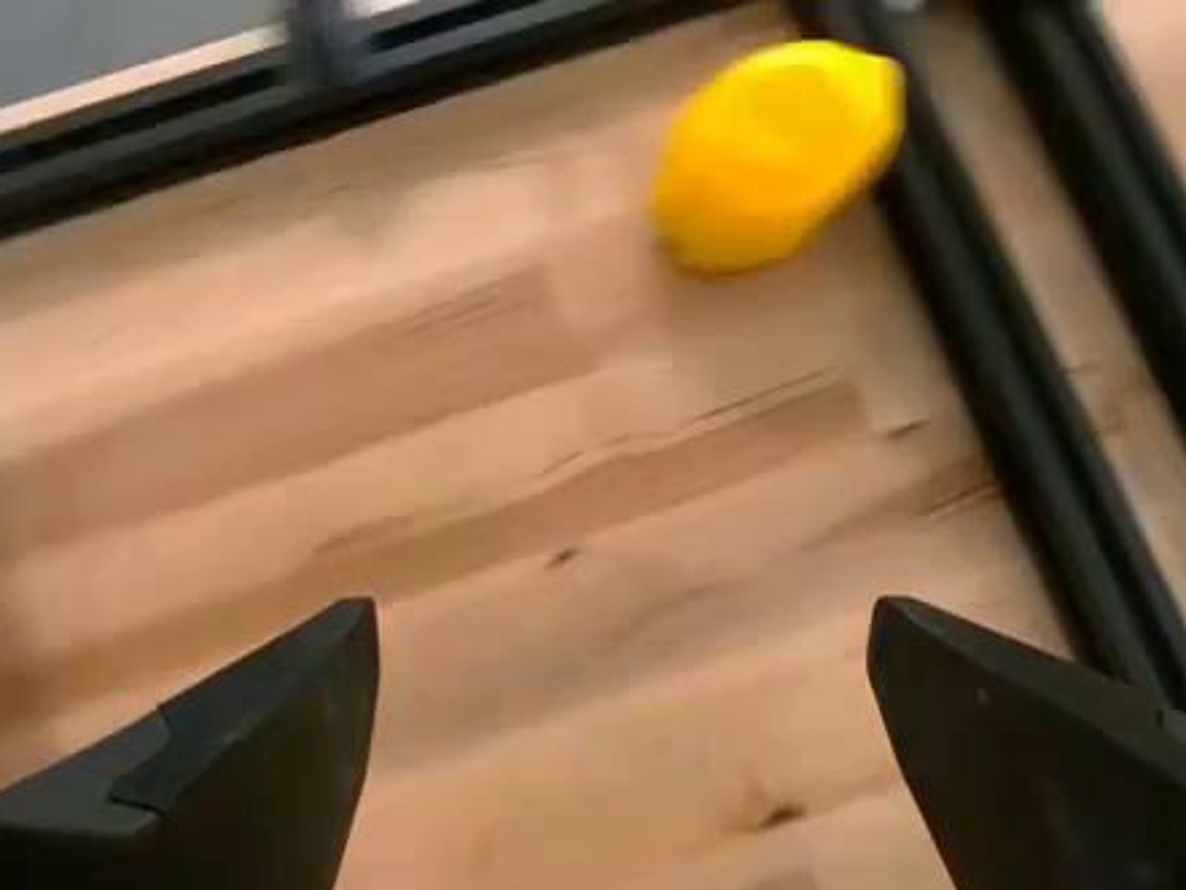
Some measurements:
* **the yellow fruit at (786,135) est. width:** 1.8 inches.
* **true length of the yellow fruit at (786,135):** 2.8 inches.
* **the yellow fruit at (786,135) camera range:** 8.8 inches.
